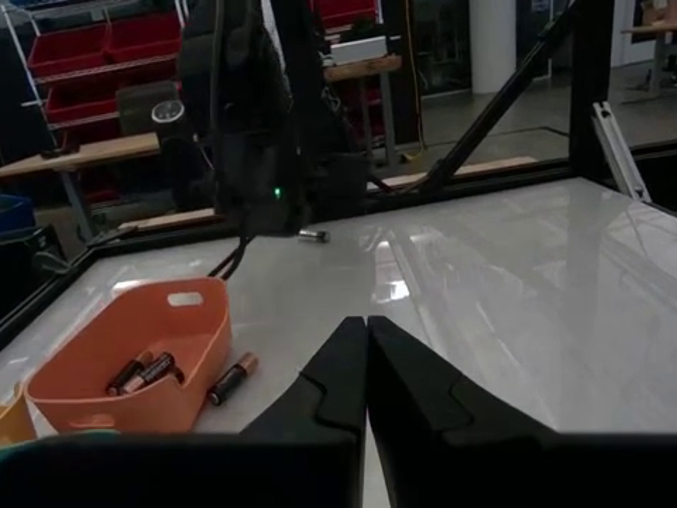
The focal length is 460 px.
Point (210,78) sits 35 cm from the camera.
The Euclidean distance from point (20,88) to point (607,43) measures 423 cm.
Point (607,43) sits 59 cm from the camera.
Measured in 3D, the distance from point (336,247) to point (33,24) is 418 cm.
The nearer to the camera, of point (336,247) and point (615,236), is point (615,236).
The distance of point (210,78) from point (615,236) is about 43 cm.
